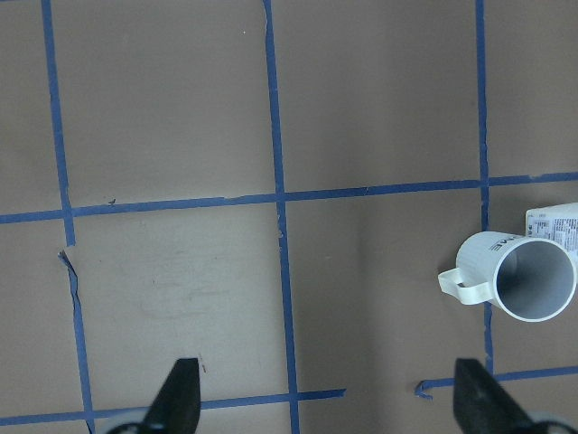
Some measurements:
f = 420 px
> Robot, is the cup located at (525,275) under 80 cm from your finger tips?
yep
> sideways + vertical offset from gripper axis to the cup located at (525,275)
right by 24.6 cm / down by 4.0 cm
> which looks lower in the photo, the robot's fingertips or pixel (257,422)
pixel (257,422)
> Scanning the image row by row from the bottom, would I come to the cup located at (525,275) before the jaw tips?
nope
